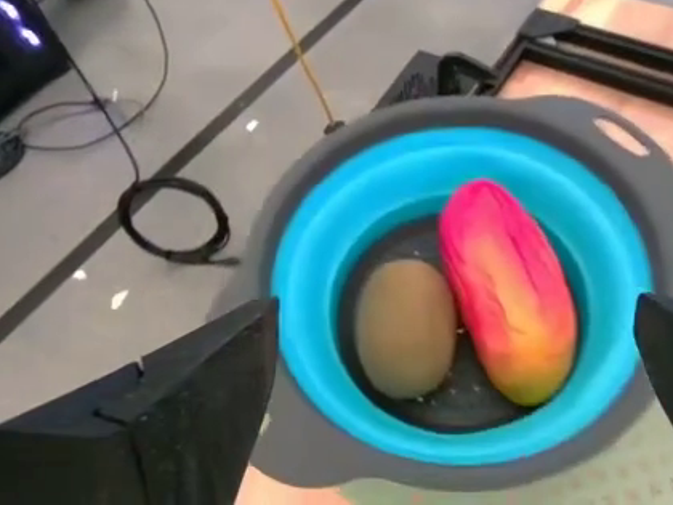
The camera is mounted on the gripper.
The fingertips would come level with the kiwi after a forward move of 0.122 metres.
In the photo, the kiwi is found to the left of the gripper.
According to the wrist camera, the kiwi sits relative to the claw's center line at 0.075 metres down.
